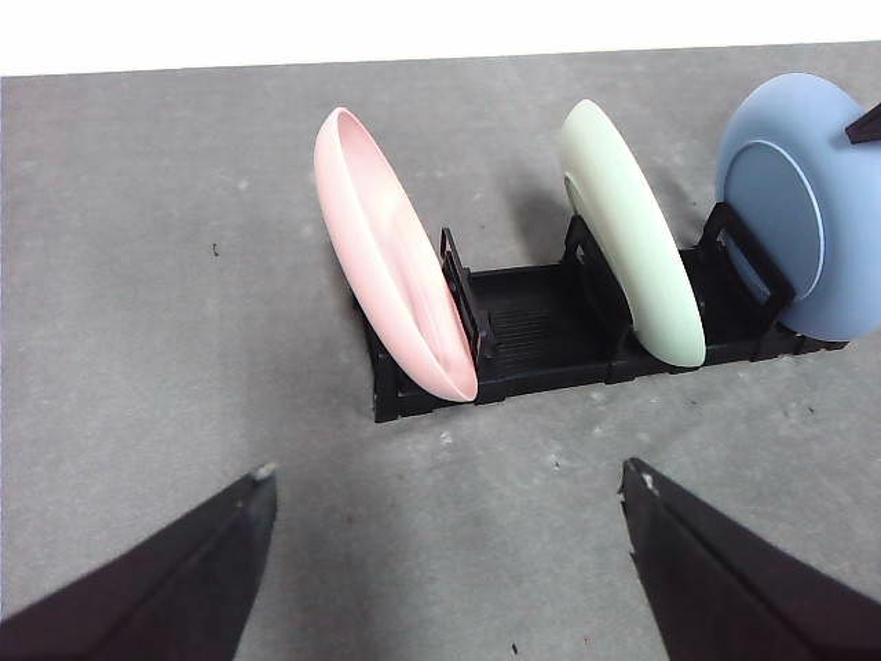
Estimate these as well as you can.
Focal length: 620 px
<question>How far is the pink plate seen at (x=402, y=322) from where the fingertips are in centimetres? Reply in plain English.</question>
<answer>19.3 centimetres.</answer>
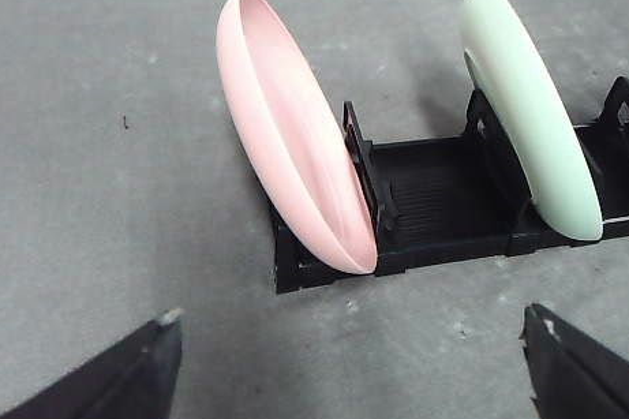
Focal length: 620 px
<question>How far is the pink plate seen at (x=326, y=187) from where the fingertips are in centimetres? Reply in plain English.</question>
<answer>30.1 centimetres.</answer>
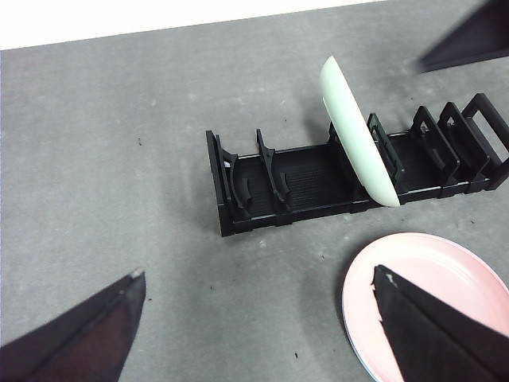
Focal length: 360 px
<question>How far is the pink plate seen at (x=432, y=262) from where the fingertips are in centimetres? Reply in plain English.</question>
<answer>40.2 centimetres.</answer>
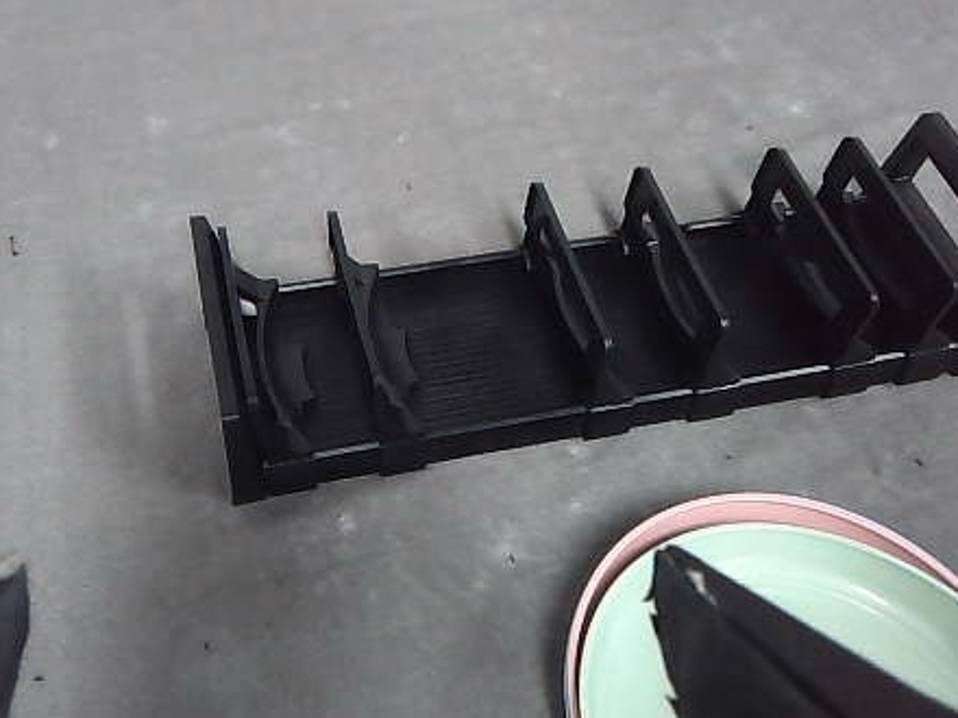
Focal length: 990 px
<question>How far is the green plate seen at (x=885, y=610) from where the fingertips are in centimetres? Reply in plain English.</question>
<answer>41.6 centimetres.</answer>
